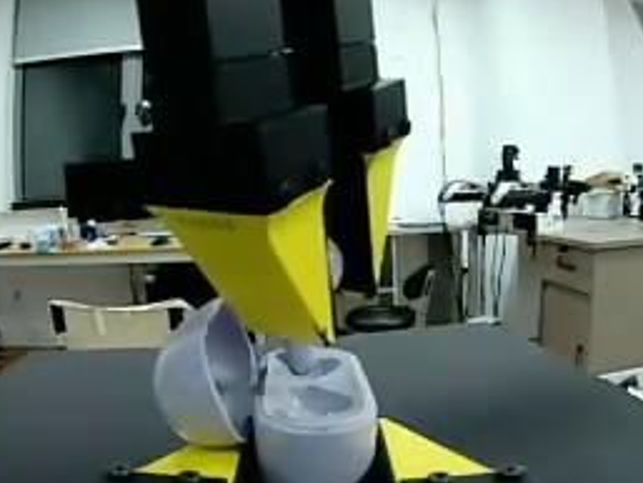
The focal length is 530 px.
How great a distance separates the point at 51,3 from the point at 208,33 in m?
3.359

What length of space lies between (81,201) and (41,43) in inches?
42.56

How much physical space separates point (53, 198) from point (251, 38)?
3160 millimetres

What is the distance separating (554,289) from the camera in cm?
192.1

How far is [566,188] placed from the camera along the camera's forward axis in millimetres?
1915

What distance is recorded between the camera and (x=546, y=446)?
1.222 feet

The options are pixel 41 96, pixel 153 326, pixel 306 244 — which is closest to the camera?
pixel 306 244

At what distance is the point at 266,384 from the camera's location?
105 mm

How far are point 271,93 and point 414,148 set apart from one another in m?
2.906

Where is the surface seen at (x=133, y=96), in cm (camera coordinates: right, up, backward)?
(-107.9, 83.2, -282.0)

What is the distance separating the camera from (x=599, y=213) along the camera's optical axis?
232.1 centimetres

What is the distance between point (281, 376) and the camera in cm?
10.6

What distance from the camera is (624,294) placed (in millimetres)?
1662

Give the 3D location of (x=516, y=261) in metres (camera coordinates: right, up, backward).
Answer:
(0.857, -0.091, -2.208)

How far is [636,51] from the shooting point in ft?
9.470

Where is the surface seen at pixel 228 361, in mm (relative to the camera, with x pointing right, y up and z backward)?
(-19, -25, -106)

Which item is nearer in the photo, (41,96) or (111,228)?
(111,228)

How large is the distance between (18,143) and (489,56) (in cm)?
285.1

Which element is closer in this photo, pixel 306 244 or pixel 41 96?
pixel 306 244

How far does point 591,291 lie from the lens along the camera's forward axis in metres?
1.670

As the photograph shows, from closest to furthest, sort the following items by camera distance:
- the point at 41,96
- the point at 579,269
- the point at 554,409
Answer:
the point at 554,409, the point at 579,269, the point at 41,96

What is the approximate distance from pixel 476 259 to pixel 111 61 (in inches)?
91.05
